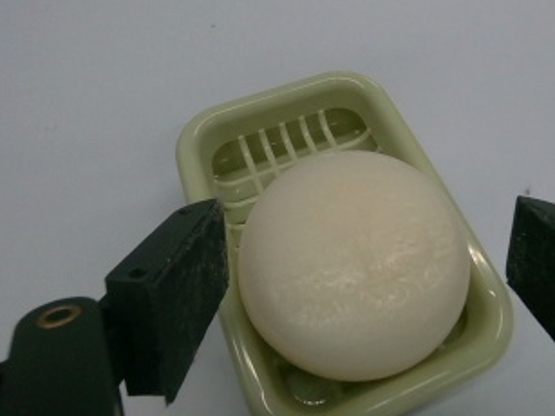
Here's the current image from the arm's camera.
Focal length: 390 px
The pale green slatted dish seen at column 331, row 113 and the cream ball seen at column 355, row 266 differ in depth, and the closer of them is the cream ball.
